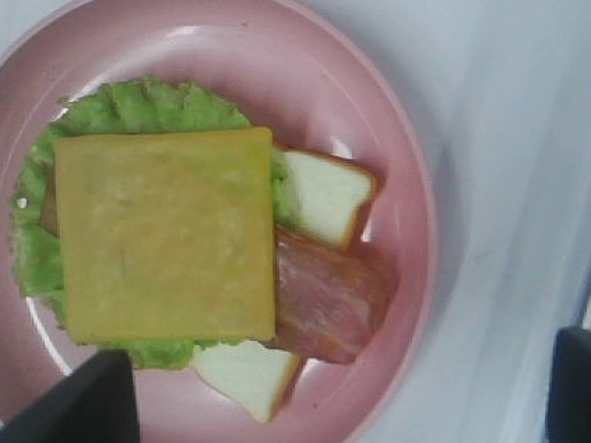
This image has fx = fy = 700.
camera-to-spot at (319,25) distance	25.9 centimetres
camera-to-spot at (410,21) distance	28.5 centimetres
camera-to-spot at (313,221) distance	27.1 centimetres
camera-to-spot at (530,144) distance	27.9 centimetres
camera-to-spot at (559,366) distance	11.3 centimetres
